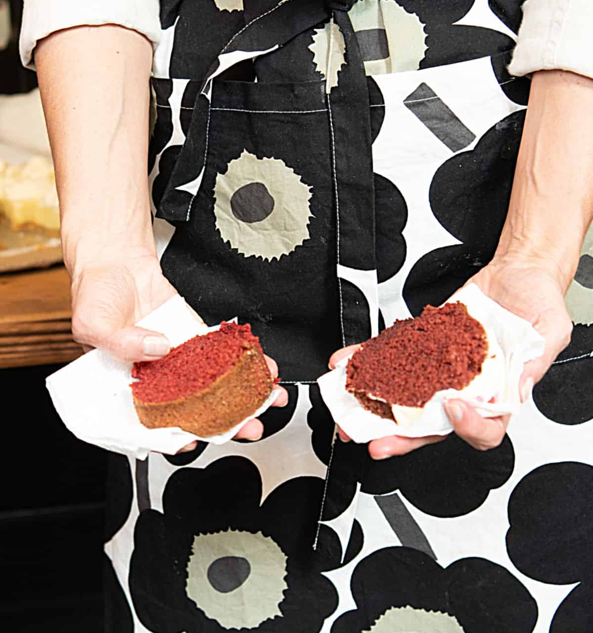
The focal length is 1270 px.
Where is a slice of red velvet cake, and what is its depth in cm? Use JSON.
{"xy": [418, 359], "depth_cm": 84.4}
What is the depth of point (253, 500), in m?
0.958
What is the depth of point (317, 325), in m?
0.931
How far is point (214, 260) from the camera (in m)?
0.938
